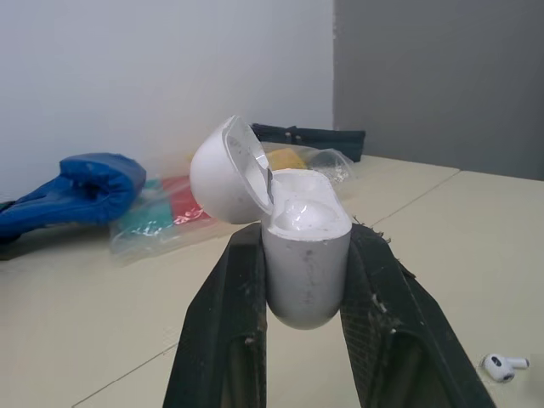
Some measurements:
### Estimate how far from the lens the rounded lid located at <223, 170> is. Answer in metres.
0.071 m from the camera.

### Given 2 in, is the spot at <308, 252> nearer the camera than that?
no

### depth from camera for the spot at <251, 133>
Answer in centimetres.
It's roughly 9.4 cm from the lens.

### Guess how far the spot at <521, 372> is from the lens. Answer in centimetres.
Approximately 21.9 cm.

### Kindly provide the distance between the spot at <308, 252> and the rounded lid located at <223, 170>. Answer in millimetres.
Straight line: 25 mm.

